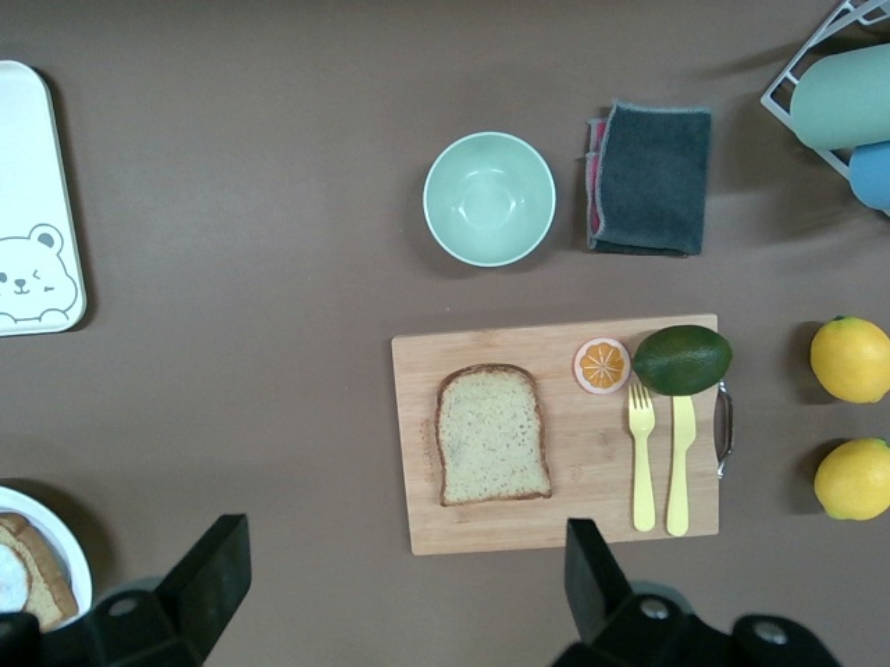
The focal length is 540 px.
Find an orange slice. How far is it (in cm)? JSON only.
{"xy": [601, 360], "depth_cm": 54.1}
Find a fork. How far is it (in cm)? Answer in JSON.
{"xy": [641, 416], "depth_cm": 54.3}
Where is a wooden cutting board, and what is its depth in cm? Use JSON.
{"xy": [588, 431], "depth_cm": 55.6}
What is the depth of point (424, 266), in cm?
55.1
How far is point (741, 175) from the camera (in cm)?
53.2
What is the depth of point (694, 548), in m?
0.583
